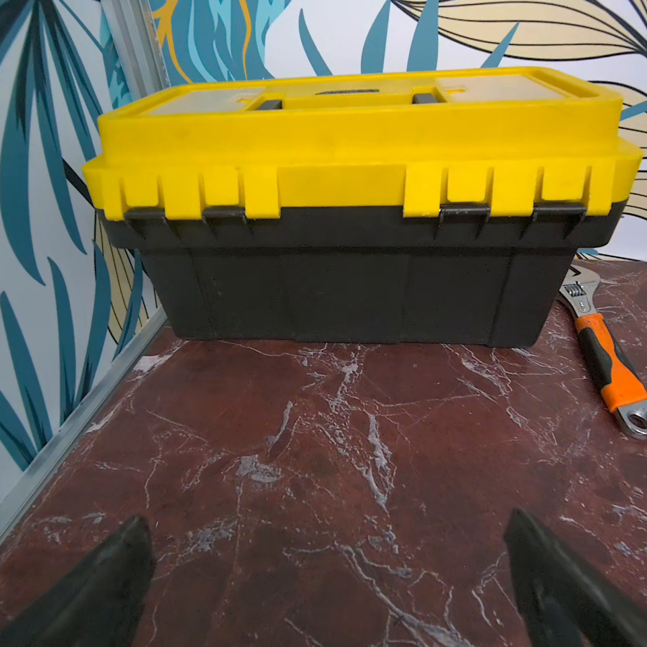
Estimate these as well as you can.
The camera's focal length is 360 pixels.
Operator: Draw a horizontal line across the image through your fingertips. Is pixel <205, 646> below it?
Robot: Yes
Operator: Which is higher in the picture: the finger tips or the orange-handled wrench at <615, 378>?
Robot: The orange-handled wrench at <615, 378>
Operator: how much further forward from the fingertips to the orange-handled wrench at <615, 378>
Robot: 16.2 cm
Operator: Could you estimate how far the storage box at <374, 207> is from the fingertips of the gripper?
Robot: 18.4 cm
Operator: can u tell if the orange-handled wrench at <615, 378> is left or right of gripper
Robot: Right
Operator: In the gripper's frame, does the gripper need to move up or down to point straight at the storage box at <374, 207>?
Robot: Up
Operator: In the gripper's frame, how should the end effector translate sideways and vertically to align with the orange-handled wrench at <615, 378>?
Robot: 21.5 cm right; 7.0 cm down
